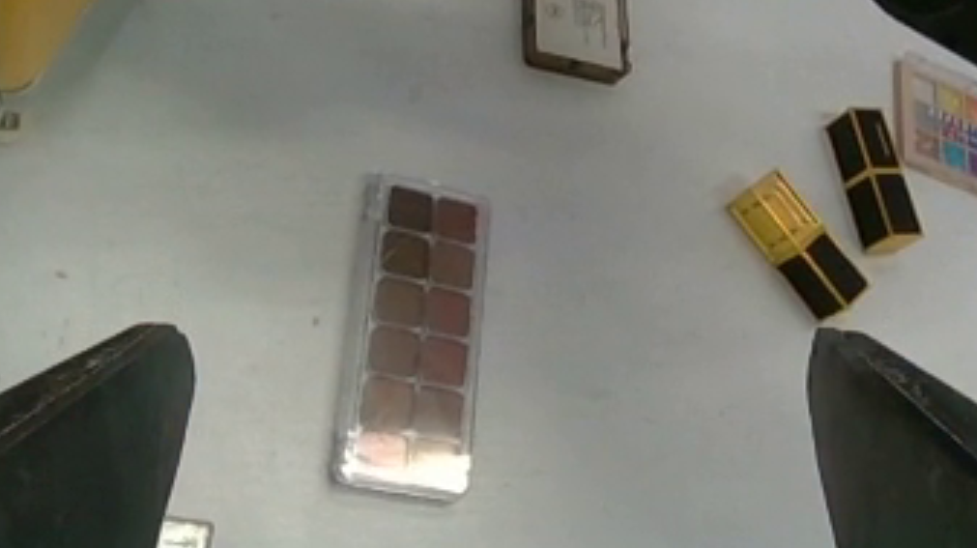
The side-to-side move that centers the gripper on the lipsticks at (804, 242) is 132 mm right.
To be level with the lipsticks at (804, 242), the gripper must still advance 255 mm.
